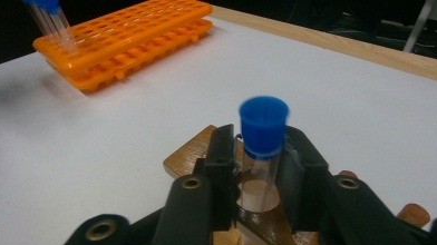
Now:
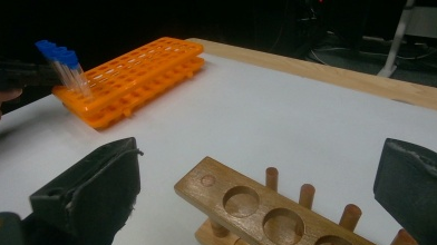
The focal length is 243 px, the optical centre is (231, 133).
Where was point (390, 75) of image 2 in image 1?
hidden
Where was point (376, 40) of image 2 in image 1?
[395, 25]
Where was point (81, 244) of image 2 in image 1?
on the gripper
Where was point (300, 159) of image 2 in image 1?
[321, 141]
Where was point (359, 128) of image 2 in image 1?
[392, 109]
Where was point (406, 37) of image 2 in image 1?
[428, 22]
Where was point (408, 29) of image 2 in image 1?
[433, 13]
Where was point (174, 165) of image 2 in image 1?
[170, 138]
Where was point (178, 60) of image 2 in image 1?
[182, 19]
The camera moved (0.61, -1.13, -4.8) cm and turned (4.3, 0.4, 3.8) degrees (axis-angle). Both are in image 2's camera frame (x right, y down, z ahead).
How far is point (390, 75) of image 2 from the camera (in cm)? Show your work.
Same point in image 1: hidden, so can't triangulate
Depth ≈ 149.4 cm
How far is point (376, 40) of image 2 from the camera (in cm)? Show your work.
Same point in image 1: (395, 25)
Lens distortion: small
With the camera's turn undone = (395, 25) rotated by (-4.3, -0.4, -3.8) degrees = (381, 37)
Disparity in x = 381 − 376 = 5 px, too small to triangulate
Depth ≈ 191.0 cm
